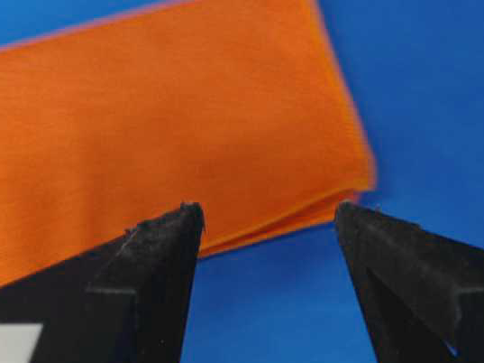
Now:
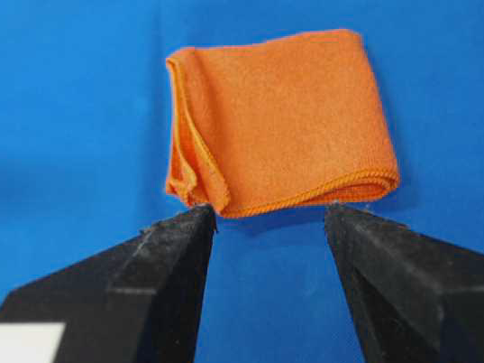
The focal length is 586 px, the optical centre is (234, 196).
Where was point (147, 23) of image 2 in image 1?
out of view
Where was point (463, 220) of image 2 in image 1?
[227, 297]
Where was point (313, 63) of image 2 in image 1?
[11, 112]
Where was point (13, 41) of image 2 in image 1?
out of view
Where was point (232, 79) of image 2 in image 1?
out of view
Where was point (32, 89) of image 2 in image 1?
out of view
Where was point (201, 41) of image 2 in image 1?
out of view
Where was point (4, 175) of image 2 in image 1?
out of view
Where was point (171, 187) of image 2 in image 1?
out of view
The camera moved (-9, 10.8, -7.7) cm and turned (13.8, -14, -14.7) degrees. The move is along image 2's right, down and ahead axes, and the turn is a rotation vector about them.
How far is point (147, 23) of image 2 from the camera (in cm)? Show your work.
Match in image 1: out of view, so can't triangulate
Depth ≈ 49.1 cm
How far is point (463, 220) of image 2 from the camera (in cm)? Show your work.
Match in image 1: (227, 297)
Lens distortion: small
Corrected for the turn = (227, 297) rotated by (-13.8, 14, 14.7) degrees = (329, 469)
Disparity in y = 469 − 220 = 249 px
Pixels from centre = 469 − 196 = 273 px
Depth = (focal length × move down − pixels from centre × move ahead) / disparity = (586 × 10.8 − 273 × (-7.7)) / 249 = (6328.8 − (-2102.1)) / 249 = 8430.9 / 249 = 33.9 cm
